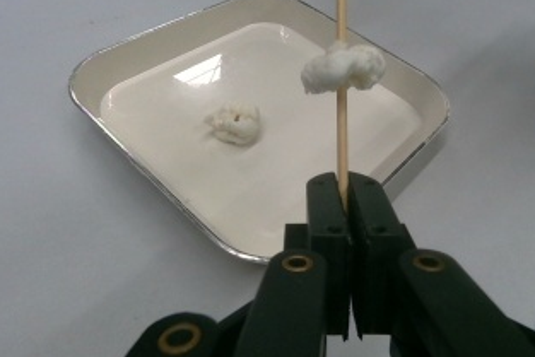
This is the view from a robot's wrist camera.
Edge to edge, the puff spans 24mm.
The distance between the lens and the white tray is 197mm.
